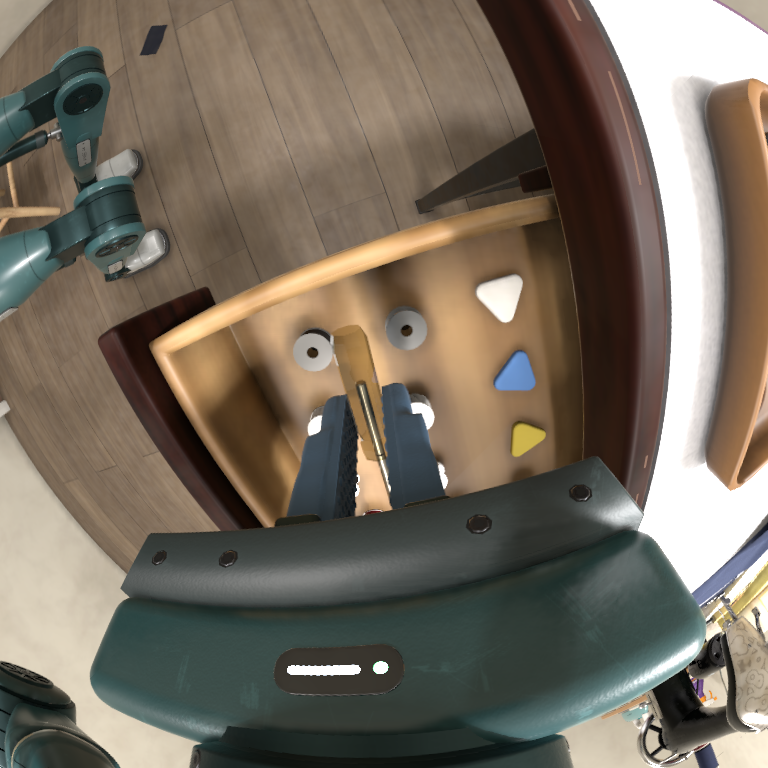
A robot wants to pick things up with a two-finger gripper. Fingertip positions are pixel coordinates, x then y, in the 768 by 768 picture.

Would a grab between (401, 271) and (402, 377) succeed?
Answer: No

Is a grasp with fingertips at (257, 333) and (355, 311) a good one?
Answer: No

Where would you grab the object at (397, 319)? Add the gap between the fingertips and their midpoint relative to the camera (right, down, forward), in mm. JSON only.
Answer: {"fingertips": [[366, 341], [443, 312]], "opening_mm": 43, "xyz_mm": [11, -30, 173]}

